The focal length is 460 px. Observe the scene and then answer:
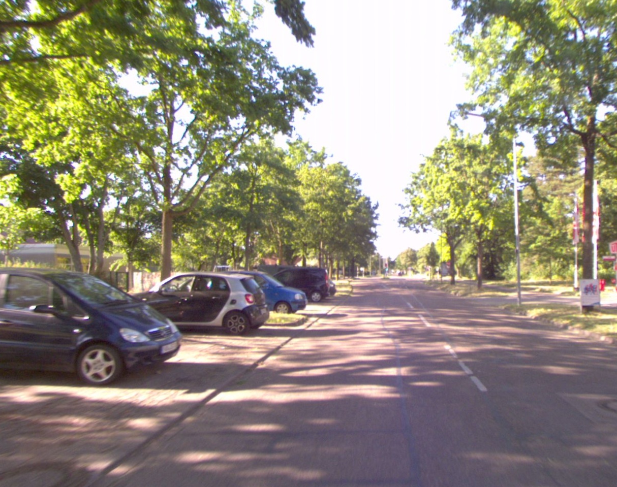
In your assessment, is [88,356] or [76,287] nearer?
[88,356]

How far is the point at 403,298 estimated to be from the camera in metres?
24.5

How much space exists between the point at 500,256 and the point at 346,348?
66180 millimetres

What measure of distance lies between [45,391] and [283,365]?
3.57 metres

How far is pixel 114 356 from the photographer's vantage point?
6.64 metres

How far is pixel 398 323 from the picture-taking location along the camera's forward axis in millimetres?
13398

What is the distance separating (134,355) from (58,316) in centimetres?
116

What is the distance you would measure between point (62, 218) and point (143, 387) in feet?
88.2

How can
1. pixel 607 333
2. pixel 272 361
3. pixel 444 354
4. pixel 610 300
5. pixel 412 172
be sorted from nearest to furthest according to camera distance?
pixel 444 354, pixel 272 361, pixel 607 333, pixel 610 300, pixel 412 172

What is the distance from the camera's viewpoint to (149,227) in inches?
1424

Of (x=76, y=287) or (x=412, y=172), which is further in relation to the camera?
(x=412, y=172)

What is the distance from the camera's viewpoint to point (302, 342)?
11251mm

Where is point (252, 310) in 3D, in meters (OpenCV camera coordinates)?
(-1.26, 1.69, 11.77)

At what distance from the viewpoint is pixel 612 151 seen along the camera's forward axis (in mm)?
16052

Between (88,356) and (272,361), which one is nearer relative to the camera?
(88,356)

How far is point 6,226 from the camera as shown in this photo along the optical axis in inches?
866

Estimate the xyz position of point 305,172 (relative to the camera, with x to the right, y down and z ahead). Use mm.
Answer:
(181, -5527, 37692)

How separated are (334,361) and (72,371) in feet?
13.6

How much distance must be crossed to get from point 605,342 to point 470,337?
325 cm

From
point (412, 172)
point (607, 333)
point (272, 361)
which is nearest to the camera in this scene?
point (272, 361)

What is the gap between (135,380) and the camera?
684 centimetres

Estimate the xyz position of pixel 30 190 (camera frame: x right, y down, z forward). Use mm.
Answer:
(-15627, -2924, 30144)

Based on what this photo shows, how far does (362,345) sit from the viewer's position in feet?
33.2
